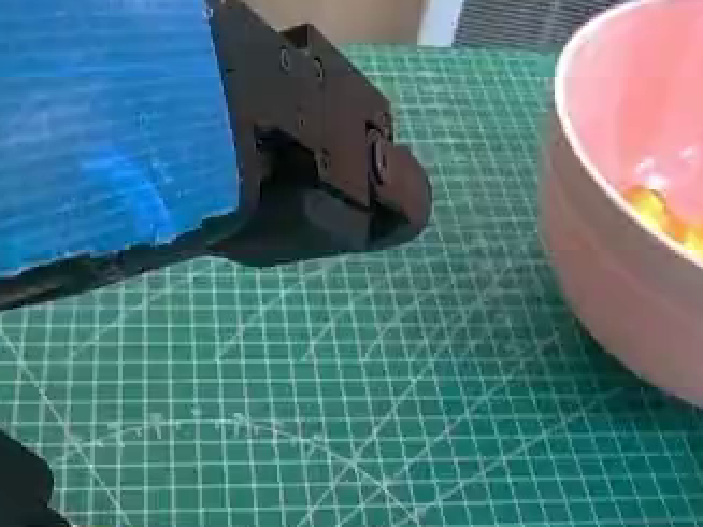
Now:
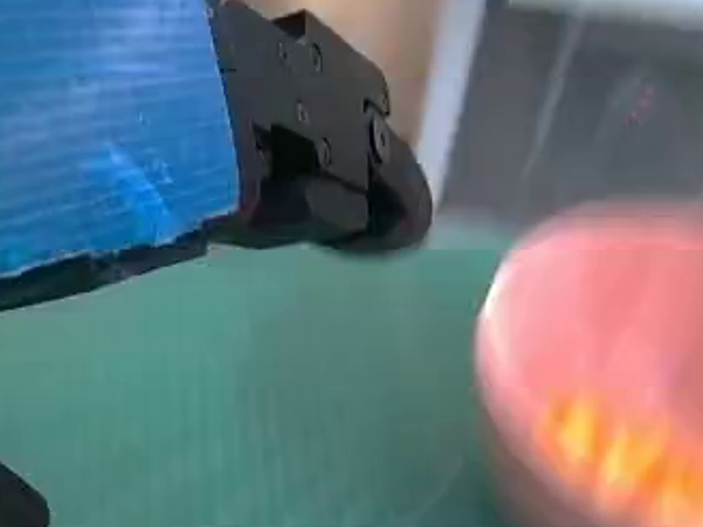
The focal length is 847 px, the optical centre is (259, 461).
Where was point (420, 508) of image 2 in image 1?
[457, 307]
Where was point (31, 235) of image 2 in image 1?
on the gripper
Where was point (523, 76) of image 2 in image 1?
out of view
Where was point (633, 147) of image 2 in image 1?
out of view
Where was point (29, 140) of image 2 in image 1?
on the gripper
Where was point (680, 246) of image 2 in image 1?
out of view
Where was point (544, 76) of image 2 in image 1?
out of view
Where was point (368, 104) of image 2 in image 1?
on the gripper
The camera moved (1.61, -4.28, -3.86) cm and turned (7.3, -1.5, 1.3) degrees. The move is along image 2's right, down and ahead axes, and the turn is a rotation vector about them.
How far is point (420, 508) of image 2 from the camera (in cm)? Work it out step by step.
Match in image 1: (457, 307)
Lens distortion: small
With the camera's turn undone = (457, 307) rotated by (-7.3, 1.5, -1.3) degrees = (475, 411)
Disparity in y = 411 - 508 = -97 px
Pixels from centre = 411 - 461 = -50 px
Depth = (focal length * move down - pixels from centre * move ahead) / disparity = (847 * (-4.28) - (-50) * (-3.86)) / (-97) = (-3625.16 - 193) / (-97) = -3818.16 / (-97) = 39.4 cm
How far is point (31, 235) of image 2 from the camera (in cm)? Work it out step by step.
Match in image 1: it moves with the camera, so can't triangulate
Depth ~ 6.2 cm
